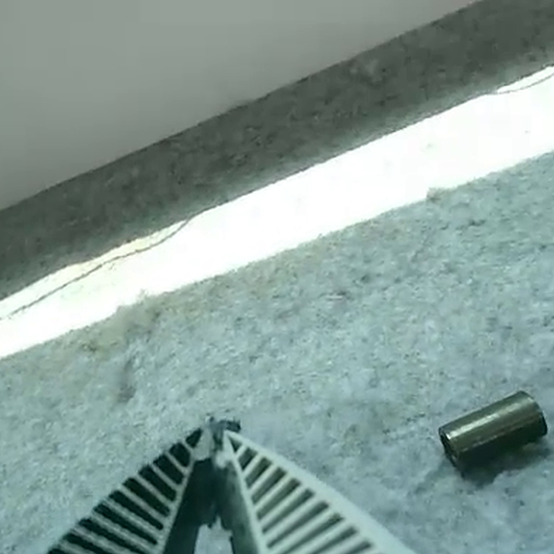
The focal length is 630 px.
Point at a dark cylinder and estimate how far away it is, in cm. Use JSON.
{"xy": [511, 422], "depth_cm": 23.0}
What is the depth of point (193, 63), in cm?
44.5
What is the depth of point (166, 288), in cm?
36.6
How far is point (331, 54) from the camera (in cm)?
45.6
